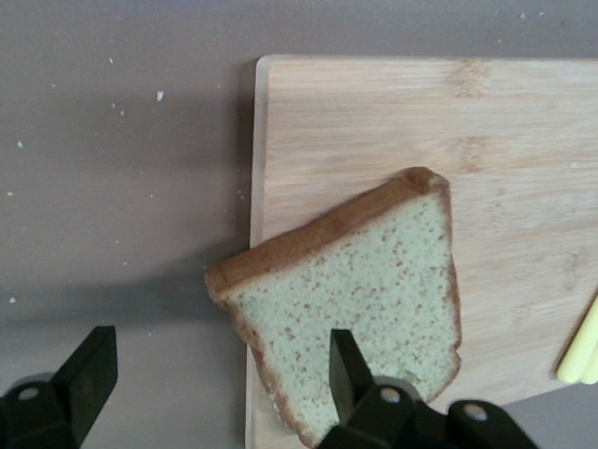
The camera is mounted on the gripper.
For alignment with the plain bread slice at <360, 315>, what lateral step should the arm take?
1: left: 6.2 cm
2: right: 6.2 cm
2
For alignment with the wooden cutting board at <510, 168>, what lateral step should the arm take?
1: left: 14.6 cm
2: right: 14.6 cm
2
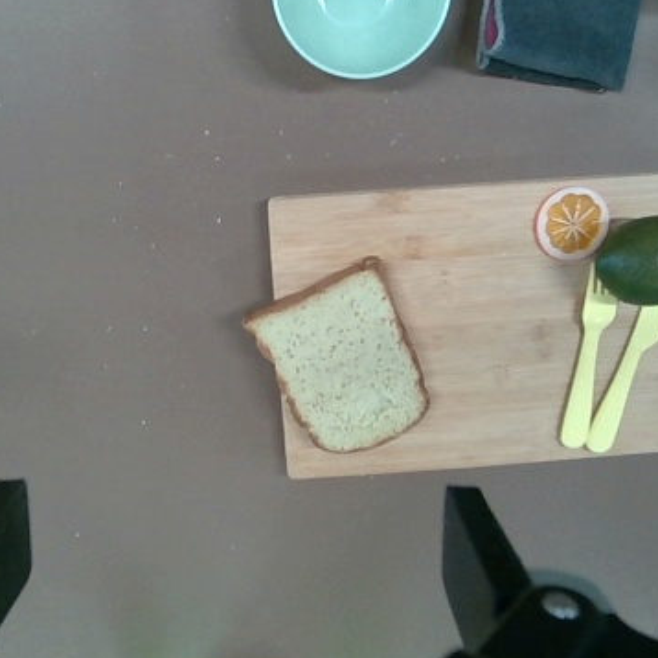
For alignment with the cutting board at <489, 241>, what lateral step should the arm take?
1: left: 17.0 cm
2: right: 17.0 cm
2
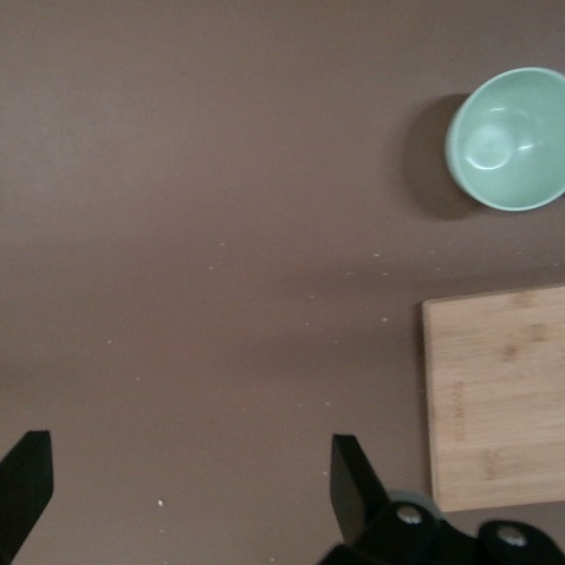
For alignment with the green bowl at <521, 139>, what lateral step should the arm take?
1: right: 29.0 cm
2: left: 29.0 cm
1
